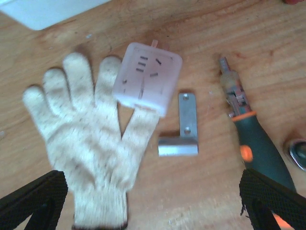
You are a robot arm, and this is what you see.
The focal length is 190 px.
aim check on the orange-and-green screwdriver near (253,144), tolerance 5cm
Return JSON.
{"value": false}
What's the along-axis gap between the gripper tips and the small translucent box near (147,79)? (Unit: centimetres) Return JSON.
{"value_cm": 9.9}
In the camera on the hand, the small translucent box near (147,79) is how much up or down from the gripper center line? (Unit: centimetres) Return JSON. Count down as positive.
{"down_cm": -2.3}
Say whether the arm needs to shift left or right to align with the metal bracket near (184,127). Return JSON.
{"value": "right"}
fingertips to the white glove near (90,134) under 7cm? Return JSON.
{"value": false}
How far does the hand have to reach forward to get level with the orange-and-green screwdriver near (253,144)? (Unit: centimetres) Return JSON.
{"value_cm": 9.0}
